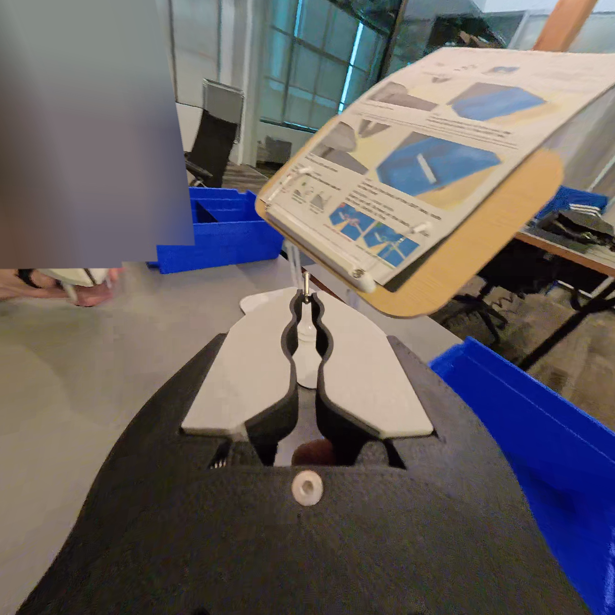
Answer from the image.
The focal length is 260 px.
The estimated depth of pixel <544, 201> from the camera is 0.241 m.
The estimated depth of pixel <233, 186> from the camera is 3.865 m.
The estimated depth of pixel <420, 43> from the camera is 3.605 m.
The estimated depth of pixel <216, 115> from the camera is 1.748 m.
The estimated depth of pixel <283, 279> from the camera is 0.569 m.
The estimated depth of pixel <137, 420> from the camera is 0.066 m.
